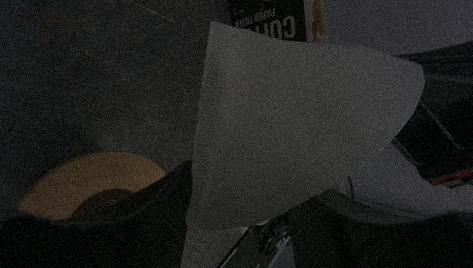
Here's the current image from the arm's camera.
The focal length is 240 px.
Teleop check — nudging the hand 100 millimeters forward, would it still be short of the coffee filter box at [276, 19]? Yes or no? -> Yes
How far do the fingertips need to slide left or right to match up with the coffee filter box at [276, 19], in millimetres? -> Right: 53 millimeters
